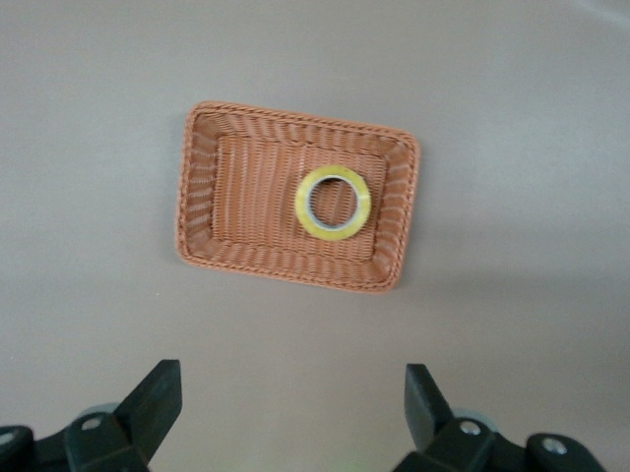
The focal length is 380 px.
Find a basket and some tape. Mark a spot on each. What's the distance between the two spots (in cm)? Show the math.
Basket: at (197, 198), depth ≈ 59.1 cm
Tape: at (334, 230), depth ≈ 58.0 cm
Offset in the image plane ≈ 21.8 cm
Depth offset = 59.1 − 58.0 = 1.1 cm
Distance = √(offset in the image plane² + depth offset²) = √(21.8² + 1.1²) = 21.8 cm
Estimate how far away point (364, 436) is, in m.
0.677
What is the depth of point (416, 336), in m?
0.650
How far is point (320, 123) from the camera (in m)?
0.545
